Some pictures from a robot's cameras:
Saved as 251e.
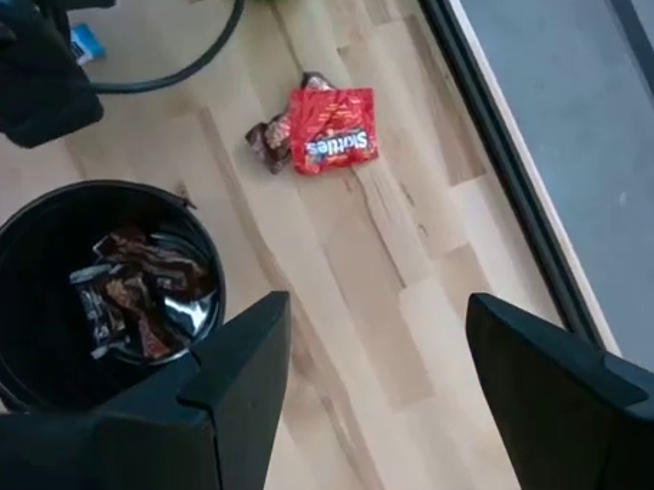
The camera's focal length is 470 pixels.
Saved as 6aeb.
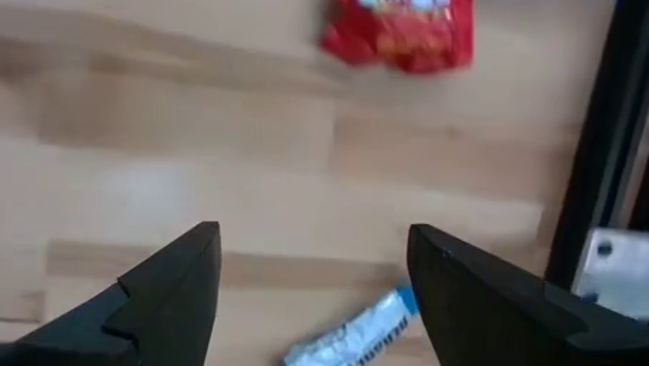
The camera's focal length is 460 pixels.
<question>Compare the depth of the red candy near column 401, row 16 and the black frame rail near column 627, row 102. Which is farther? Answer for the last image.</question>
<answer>black frame rail</answer>
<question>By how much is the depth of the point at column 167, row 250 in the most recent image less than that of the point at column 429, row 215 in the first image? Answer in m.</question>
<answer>0.343</answer>
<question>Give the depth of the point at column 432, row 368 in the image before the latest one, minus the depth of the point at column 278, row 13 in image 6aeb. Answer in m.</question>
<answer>0.202</answer>
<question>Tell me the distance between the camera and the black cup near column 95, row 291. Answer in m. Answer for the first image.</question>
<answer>0.372</answer>
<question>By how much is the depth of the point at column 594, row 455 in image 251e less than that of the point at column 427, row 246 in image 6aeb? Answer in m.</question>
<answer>0.036</answer>
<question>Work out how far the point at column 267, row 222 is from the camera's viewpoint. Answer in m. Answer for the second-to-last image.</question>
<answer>0.415</answer>
